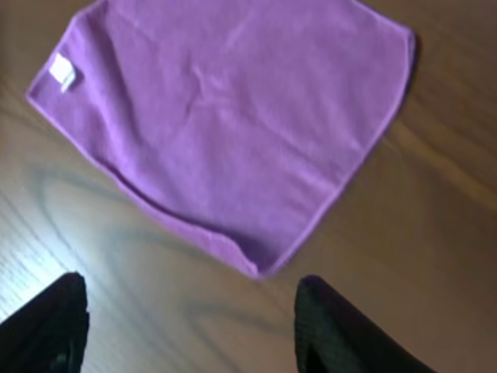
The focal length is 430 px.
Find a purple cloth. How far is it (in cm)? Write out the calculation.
Location: (226, 107)
Edge pixels: (96, 3), (354, 172)
Apparent span = √((354 - 96)² + (172 - 3)²) = 308 px
Actual span ≈ 30.2 cm
Distance from the camera = focal length × actual span / apparent span = 430 × 30.2 / 308 = 42.2 cm
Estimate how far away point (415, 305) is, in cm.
36.3
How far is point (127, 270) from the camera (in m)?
0.394
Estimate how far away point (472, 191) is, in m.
0.373
